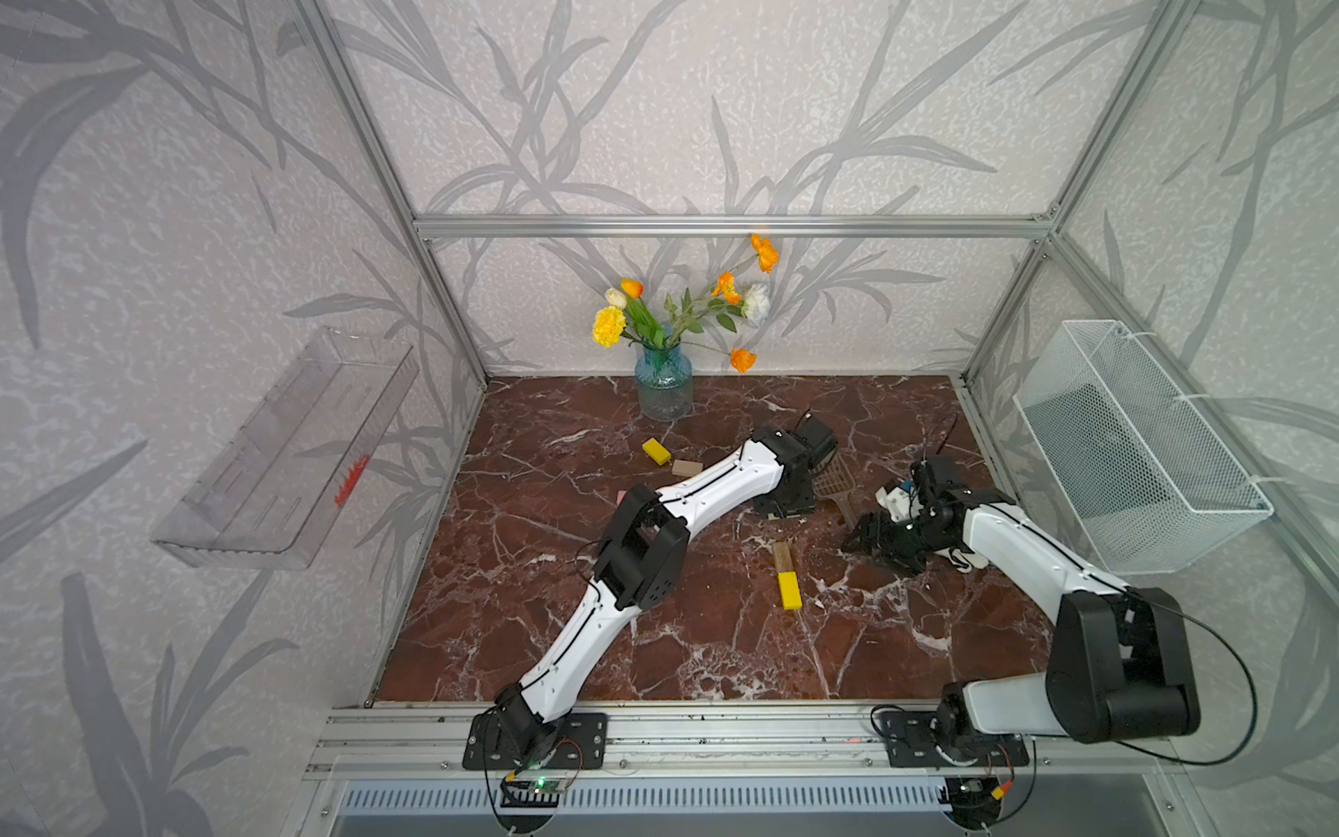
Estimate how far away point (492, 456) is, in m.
1.093
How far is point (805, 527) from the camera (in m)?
0.984
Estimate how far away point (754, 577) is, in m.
0.917
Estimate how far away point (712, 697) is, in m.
0.796
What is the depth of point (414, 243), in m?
0.964
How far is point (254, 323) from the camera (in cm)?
65.2
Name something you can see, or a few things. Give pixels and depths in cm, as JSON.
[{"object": "white wire mesh basket", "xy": [1170, 503], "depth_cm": 60.9}, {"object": "artificial flower bouquet", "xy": [621, 319], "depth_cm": 92.4}, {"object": "blue glass vase", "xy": [664, 378], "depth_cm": 105.9}]
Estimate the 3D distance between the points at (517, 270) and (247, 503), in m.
0.613
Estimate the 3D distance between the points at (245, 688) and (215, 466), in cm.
28.5
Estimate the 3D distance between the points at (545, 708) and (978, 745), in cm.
57.0
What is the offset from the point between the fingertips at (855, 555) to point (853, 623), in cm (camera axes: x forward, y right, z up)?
-0.4, -0.5, -11.4
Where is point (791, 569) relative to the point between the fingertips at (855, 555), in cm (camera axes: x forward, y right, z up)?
4.0, -10.2, -3.5
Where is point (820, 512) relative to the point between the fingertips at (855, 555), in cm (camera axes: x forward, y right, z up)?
12.9, -3.0, 5.0
